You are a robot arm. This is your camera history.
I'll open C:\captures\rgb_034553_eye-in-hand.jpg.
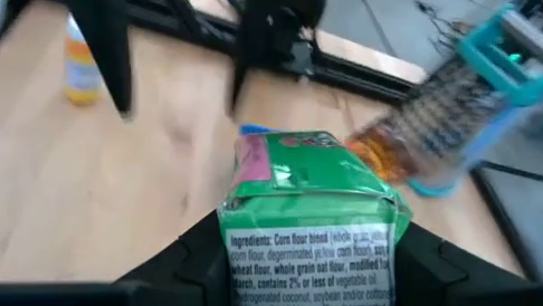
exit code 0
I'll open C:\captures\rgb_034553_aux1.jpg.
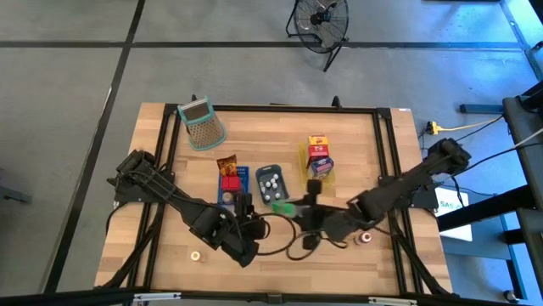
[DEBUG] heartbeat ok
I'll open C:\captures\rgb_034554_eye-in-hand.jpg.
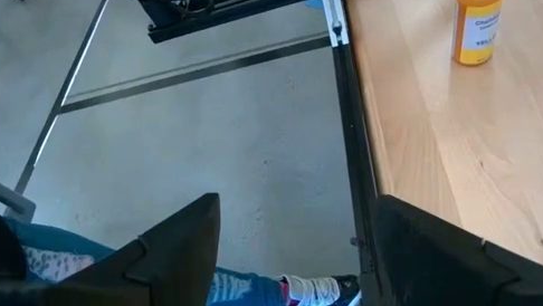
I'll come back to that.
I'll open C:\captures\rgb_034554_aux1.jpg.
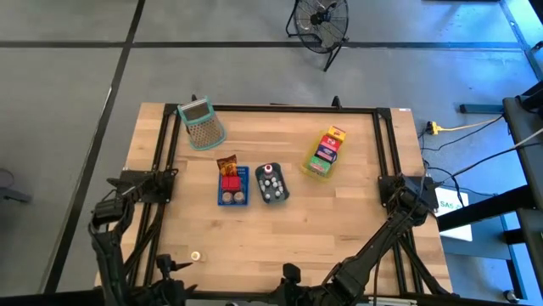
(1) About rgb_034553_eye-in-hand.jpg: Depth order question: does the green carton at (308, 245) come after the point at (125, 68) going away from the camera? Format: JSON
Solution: {"estimate": false}
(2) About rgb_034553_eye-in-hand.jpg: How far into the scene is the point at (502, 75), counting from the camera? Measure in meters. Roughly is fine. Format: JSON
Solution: {"estimate_m": 0.44}
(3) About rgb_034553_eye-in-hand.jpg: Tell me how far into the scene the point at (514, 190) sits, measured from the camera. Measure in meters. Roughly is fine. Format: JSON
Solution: {"estimate_m": 2.35}
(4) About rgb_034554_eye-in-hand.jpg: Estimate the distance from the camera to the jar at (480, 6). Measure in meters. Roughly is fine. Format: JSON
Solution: {"estimate_m": 0.29}
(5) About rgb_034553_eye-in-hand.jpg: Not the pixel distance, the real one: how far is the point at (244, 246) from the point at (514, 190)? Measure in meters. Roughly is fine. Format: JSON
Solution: {"estimate_m": 2.78}
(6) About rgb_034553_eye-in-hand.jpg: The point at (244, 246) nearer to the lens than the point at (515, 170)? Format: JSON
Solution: {"estimate": true}
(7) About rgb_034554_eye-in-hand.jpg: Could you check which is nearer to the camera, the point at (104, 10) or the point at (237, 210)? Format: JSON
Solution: {"estimate": "point at (237, 210)"}
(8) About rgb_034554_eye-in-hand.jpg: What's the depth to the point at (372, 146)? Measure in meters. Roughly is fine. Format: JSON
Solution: {"estimate_m": 0.34}
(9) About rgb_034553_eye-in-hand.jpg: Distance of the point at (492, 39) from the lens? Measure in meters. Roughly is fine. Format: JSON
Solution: {"estimate_m": 0.47}
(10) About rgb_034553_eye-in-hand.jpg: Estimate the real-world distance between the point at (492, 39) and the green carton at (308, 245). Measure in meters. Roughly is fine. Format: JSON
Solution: {"estimate_m": 0.51}
